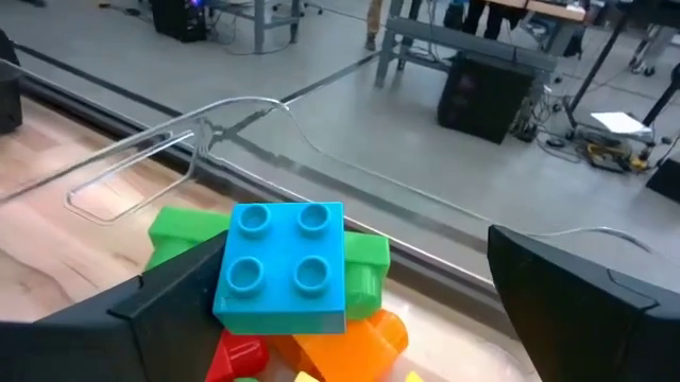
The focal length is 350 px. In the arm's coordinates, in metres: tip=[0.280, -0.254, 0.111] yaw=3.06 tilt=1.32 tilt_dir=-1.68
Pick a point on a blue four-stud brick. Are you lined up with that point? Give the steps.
Blue four-stud brick: at (282, 266)
Where the gripper would land if lowered straight down: below the picture
Gap right in the picture ≈ -0.026 m
Gap up in the picture ≈ -0.018 m (measured in the arm's xy plane; from this camera angle, the point appears above the landing spot)
Picture right, in the arm's axes = (cos(yaw), sin(yaw)) = (cos(3.06), sin(3.06)) = (-0.997, 0.082)
Picture up, in the arm's axes = (-sin(yaw), cos(yaw)) = (-0.082, -0.997)
Move = gap right · picture right + gap up · picture up = -0.026 · (-0.997, 0.082) + (-0.018) · (-0.082, -0.997) = (0.027, 0.016) m
New position = tip + move = (0.280, -0.254) + (0.027, 0.016) = (0.307, -0.238) m
Length of the move = √(0.027² + 0.016²) = 0.031 m
Lined up (within 0.02 m)? 0.031 ≥ 0.02, so no
